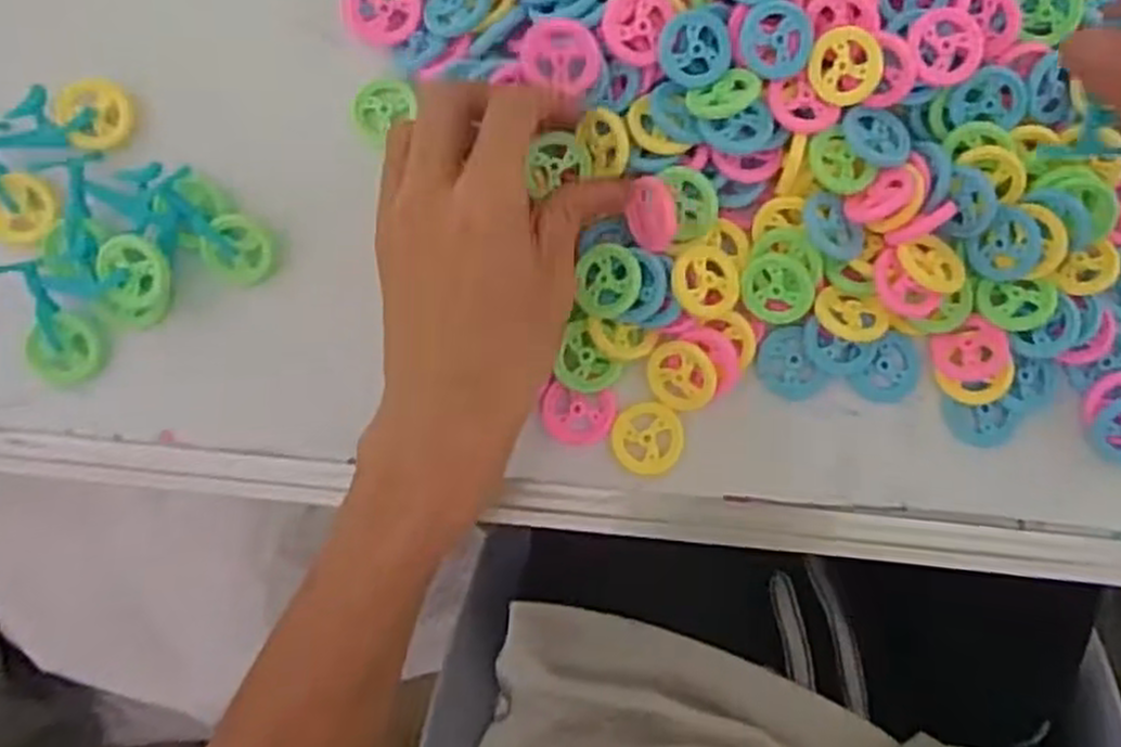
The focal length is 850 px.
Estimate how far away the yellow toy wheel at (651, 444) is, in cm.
35.1
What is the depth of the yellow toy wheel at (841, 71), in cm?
33.3
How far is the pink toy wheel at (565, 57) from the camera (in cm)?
32.8
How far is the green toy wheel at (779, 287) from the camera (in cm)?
34.6
